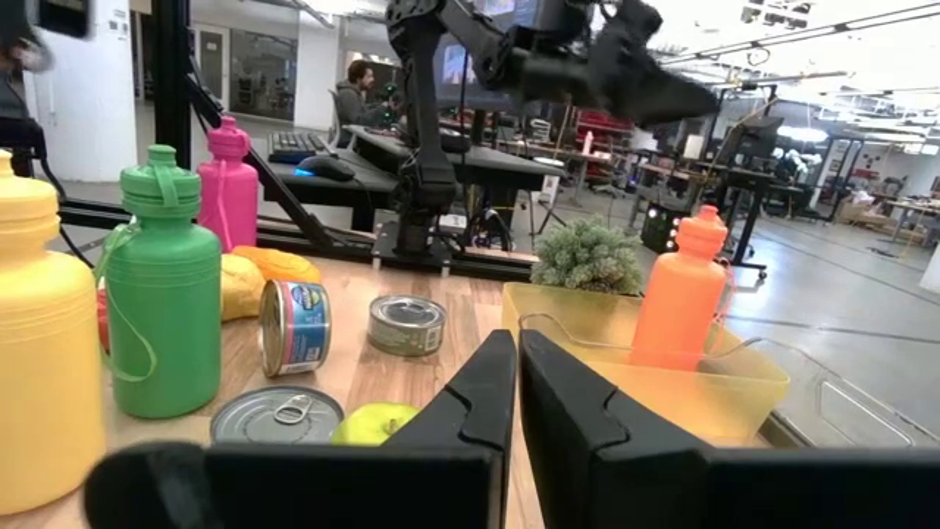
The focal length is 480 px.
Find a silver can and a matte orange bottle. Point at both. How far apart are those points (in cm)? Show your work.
Silver can: pixel (406, 316), depth ~ 51.7 cm
Matte orange bottle: pixel (686, 279), depth ~ 49.4 cm
Gap in the image plane ~ 29.6 cm
Depth gap = 51.7 - 49.4 = 2.3 cm
Total distance = sqrt(gap in the image plane**2 + depth gap**2) = sqrt(29.6**2 + 2.3**2) = 29.7 cm
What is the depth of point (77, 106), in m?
3.345
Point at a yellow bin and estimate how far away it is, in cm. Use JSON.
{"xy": [720, 398], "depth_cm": 43.6}
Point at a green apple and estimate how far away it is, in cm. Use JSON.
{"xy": [373, 423], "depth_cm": 29.5}
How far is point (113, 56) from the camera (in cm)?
334.2
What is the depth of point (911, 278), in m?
5.028
